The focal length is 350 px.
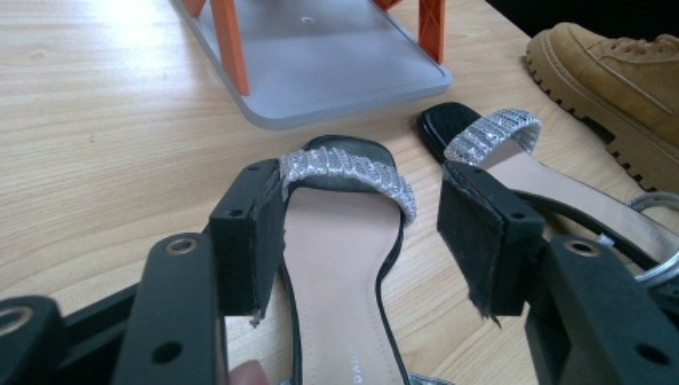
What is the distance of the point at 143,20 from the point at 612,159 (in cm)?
51.7

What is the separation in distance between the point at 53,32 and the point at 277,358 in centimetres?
29.4

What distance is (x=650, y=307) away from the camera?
5.6 cm

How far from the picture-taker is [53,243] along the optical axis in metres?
0.178

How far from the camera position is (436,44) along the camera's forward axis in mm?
381

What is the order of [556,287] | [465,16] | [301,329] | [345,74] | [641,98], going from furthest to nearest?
1. [465,16]
2. [641,98]
3. [345,74]
4. [301,329]
5. [556,287]

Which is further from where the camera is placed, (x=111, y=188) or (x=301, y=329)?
(x=111, y=188)

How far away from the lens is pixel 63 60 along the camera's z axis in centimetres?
25.2

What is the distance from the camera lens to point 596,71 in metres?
0.402

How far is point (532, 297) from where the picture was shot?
0.076 metres

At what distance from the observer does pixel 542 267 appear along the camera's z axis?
7.3 centimetres

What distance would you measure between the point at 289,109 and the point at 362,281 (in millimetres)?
152

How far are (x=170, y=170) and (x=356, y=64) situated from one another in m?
0.208

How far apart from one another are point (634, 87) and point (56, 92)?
0.535 m

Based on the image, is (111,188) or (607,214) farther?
(607,214)

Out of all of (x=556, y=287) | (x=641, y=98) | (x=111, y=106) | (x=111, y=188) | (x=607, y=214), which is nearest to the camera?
(x=556, y=287)

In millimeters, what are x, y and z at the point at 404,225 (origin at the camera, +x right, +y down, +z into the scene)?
(46, 23, 237)

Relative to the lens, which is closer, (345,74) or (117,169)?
(117,169)

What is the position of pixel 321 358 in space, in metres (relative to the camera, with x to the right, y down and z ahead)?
(-0.007, 0.070, 0.144)

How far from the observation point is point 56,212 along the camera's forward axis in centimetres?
18.8

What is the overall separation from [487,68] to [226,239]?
465 mm

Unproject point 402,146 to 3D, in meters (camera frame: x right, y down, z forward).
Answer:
(0.057, -0.039, 0.305)

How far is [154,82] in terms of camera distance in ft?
0.870
